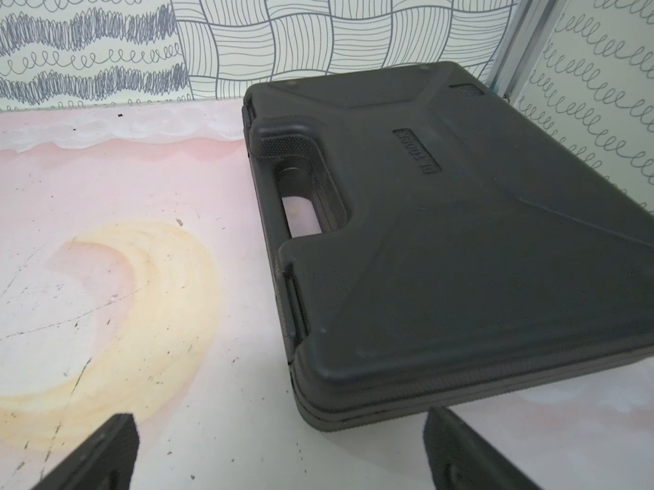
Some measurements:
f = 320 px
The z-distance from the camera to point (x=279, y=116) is 21.9 centimeters.
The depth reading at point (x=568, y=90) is 38.0 centimeters.
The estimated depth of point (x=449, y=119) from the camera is 22.7 centimeters.
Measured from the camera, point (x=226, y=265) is 21.4 centimeters away.
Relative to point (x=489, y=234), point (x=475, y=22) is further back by 24.0 centimeters.
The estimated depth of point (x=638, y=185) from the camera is 32.1 centimeters.
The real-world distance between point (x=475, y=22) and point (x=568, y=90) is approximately 12.3 centimeters.
